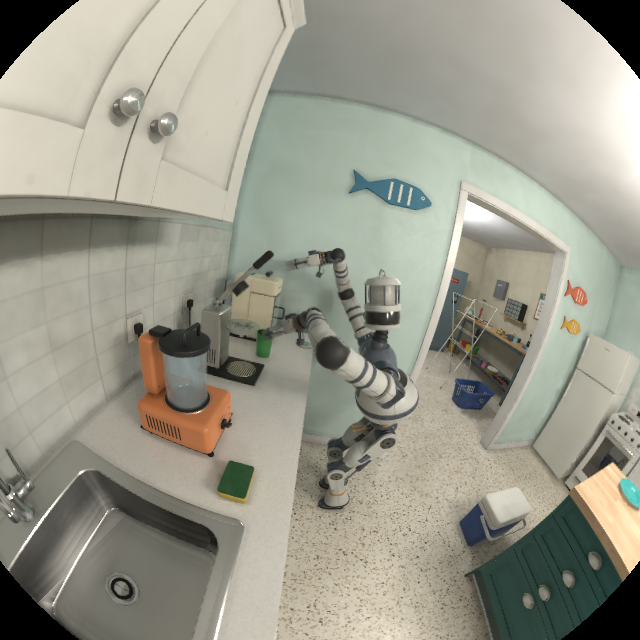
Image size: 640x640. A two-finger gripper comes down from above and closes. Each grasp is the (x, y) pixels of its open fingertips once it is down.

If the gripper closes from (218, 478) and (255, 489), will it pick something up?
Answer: Yes

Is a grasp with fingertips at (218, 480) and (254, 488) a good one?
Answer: Yes

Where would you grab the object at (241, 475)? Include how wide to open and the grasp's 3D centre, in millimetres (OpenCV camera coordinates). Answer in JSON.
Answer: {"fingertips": [[219, 478], [254, 488]], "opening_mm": 86, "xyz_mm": [-190, 374, 440]}

